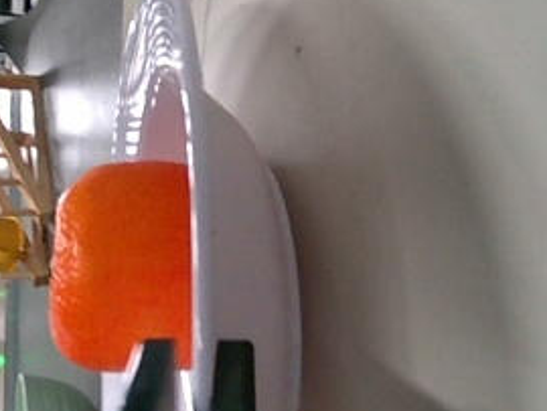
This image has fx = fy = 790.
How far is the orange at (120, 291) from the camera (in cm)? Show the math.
True size ≈ 6.0 cm
Endpoints: (120, 165), (120, 369)
Apparent size = 369 − 165 = 204 px
Depth = focal length × true size ÷ apparent size = 790 × 6.0 ÷ 204 = 23.2 cm
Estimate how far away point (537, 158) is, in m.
0.128
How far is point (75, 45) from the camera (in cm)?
74.7
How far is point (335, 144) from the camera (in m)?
0.198
